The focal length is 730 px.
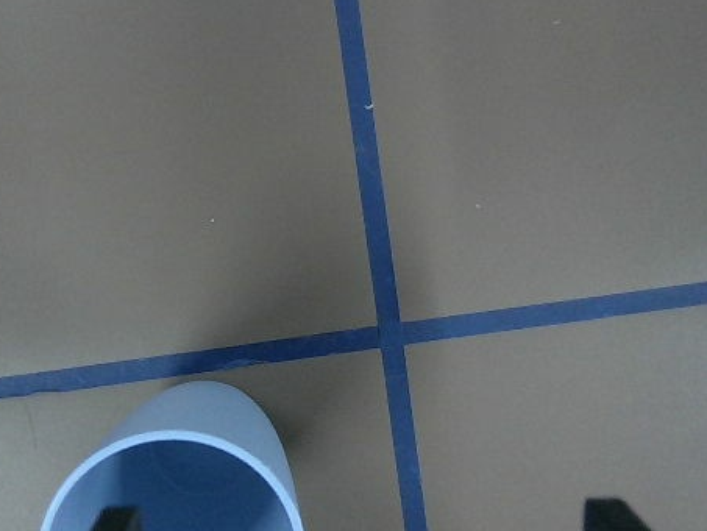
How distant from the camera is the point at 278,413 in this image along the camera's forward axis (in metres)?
0.313

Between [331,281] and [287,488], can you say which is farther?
[331,281]

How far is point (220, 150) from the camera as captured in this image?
29.9cm

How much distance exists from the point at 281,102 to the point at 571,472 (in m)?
0.205

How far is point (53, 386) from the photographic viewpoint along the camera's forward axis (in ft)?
0.991

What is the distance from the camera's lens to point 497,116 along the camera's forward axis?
1.016 ft

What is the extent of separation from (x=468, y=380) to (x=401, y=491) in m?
0.057

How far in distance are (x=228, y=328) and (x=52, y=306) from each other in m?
0.075

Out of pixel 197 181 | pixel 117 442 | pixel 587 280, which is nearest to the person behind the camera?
pixel 117 442

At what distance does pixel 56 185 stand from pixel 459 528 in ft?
0.751

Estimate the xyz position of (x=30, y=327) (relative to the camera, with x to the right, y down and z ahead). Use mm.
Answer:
(-136, 26, 299)

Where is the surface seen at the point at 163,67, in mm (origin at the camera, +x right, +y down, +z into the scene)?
(-78, -81, 294)

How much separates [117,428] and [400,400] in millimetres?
129

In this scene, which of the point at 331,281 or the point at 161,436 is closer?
the point at 161,436

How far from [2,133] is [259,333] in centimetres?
13.5

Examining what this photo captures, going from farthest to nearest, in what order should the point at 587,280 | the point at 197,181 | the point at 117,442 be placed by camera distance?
the point at 587,280 → the point at 197,181 → the point at 117,442

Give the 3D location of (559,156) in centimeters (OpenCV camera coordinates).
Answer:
(8.7, -4.6, 31.4)

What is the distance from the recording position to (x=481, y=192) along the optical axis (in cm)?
31.3

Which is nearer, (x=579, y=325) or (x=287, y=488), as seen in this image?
(x=287, y=488)

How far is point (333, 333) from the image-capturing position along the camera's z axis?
0.312m

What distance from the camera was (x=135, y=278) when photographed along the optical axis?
11.85 inches

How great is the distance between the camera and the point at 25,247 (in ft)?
0.969

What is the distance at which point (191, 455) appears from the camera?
1.013ft
